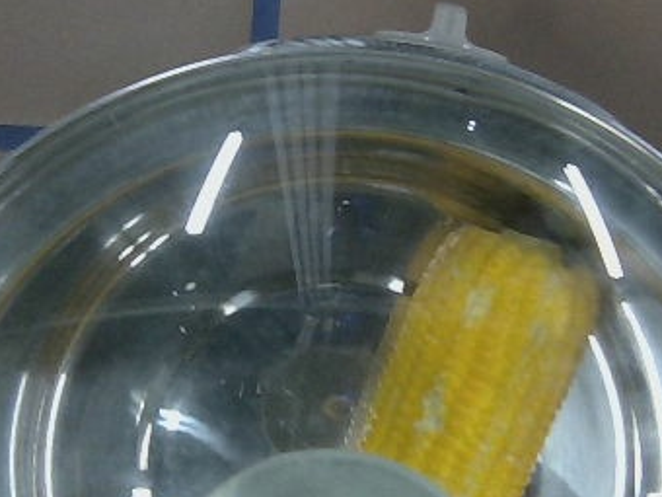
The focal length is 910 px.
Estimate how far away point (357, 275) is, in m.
0.289
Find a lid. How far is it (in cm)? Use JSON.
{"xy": [86, 379], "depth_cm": 27.0}
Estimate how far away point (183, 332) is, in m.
0.289
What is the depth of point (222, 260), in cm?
27.8
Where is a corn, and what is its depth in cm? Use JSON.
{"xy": [483, 347], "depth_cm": 24.3}
